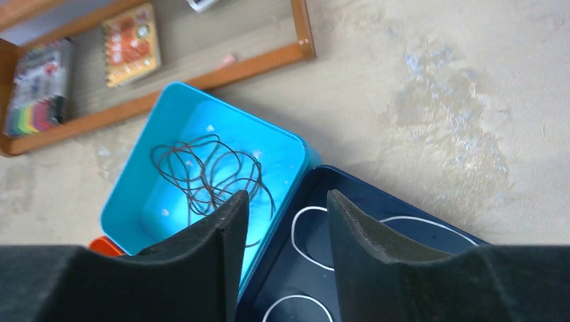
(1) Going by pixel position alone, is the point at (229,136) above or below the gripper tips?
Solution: above
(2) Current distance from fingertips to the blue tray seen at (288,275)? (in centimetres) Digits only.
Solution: 17.6
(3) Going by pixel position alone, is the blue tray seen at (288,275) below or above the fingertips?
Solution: below
